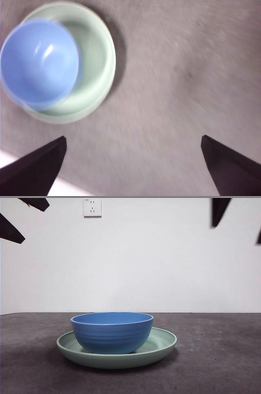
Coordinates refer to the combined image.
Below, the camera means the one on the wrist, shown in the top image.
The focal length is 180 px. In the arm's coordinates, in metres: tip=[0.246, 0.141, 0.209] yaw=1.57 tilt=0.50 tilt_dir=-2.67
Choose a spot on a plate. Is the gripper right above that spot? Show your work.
Plate: pixel (98, 57)
Spot straight below the gripper: (160, 123)
Gap right in the picture ≈ -0.104 m
Gap up in the picture ≈ 0.111 m
Picture right, in the arm's axes = (cos(yaw), sin(yaw)) = (cos(1.57), sin(1.57)) = (0.001, 1.000)
Picture up, in the arm's axes = (-sin(yaw), cos(yaw)) = (-1.000, 0.001)
Move = gap right × picture right + gap up × picture up = -0.104 × (0.001, 1.000) + 0.111 × (-1.000, 0.001) = (-0.111, -0.104) m
New position = tip + move = (0.246, 0.141) + (-0.111, -0.104) = (0.135, 0.037) m
Length of the move = √((-0.111)² + (-0.104)²) = 0.152 m
Lined up (within 0.02 m)? 0.152 ≥ 0.02, so no
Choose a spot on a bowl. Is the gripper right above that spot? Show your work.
Bowl: pixel (39, 63)
Spot straight below the gripper: (160, 123)
Gap right in the picture ≈ -0.208 m
Gap up in the picture ≈ 0.101 m
Picture right, in the arm's axes = (cos(yaw), sin(yaw)) = (cos(1.57), sin(1.57)) = (0.001, 1.000)
Picture up, in the arm's axes = (-sin(yaw), cos(yaw)) = (-1.000, 0.001)
Move = gap right × picture right + gap up × picture up = -0.208 × (0.001, 1.000) + 0.101 × (-1.000, 0.001) = (-0.101, -0.208) m
New position = tip + move = (0.246, 0.141) + (-0.101, -0.208) = (0.145, -0.067) m
Length of the move = √((-0.101)² + (-0.208)²) = 0.231 m
Lined up (within 0.02 m)? 0.231 ≥ 0.02, so no
